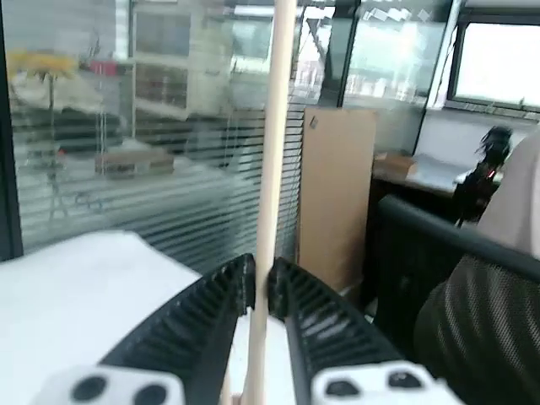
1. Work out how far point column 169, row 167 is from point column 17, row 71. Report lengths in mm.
Roughly 324 mm
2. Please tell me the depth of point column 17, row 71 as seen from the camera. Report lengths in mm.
Roughly 554 mm
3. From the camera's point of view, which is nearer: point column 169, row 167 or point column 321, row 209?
Point column 169, row 167
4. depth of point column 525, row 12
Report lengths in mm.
Roughly 1667 mm
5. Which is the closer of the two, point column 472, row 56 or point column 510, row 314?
Point column 510, row 314
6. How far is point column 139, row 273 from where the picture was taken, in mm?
Roughly 579 mm
